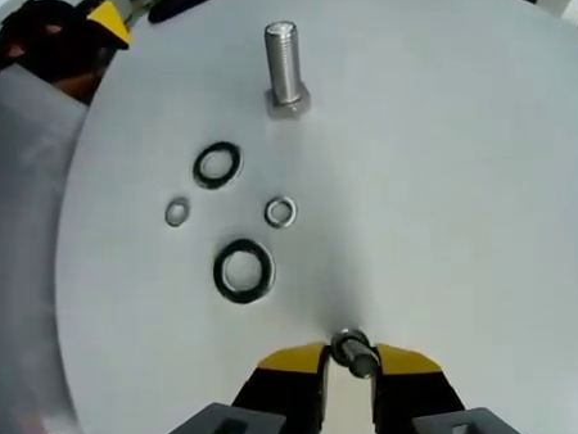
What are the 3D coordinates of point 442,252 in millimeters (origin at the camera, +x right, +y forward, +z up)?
(84, 133, -19)

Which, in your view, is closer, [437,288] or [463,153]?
[437,288]

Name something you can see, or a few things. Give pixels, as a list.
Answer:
- small bolt [356,355]

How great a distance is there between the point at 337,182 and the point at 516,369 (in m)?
0.16

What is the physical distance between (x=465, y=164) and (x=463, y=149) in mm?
13

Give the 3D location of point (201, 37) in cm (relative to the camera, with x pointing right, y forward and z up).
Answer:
(-10.9, 25.0, 20.1)

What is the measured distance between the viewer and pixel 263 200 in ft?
0.52

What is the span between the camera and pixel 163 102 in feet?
0.69

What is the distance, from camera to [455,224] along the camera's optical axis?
13.8 cm

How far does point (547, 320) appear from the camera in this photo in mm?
104

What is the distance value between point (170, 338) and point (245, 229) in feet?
0.26

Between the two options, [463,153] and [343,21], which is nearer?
[463,153]

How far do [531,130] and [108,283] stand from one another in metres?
0.35

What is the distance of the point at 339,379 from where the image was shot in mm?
116

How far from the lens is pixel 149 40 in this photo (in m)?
0.28

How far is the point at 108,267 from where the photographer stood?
157 millimetres

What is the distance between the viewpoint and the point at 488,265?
12.6cm
